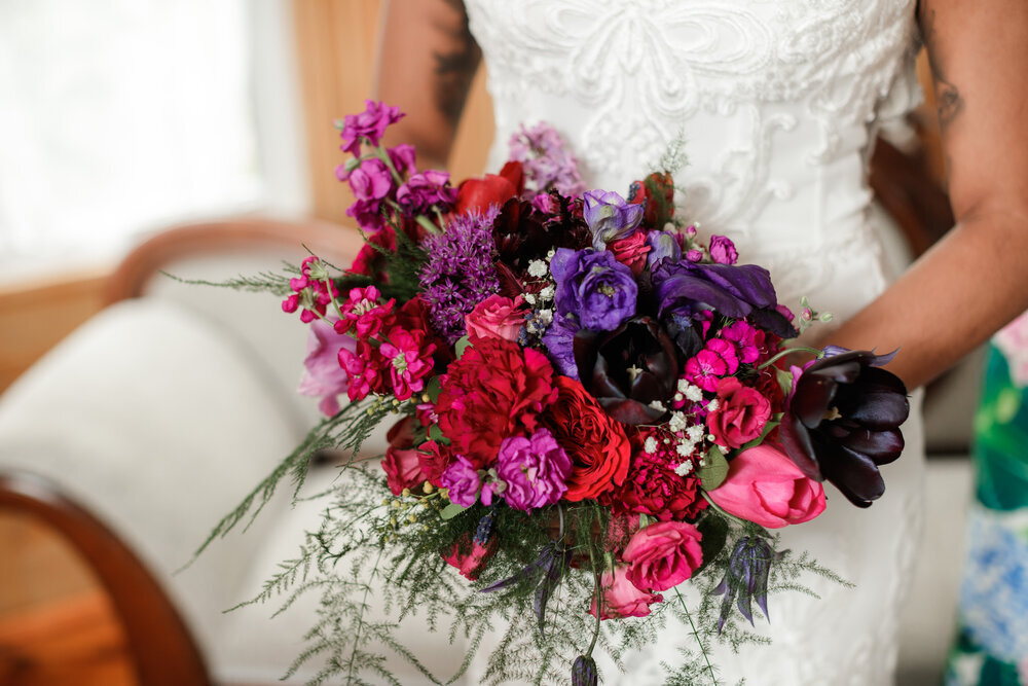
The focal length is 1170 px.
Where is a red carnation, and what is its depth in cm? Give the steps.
Location: (492, 397)
Opposite edges: (450, 446), (535, 350)
Apparent size = sqrt((535 - 450)**2 + (446 - 350)**2) = 128 px
Physical size ~ 7.3 cm
Distance from the camera = focal length * physical size / apparent size = 1170 * 7.3 / 128 = 66.7 cm
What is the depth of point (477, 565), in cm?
71.9
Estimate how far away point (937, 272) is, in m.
0.86
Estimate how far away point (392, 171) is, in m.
0.82
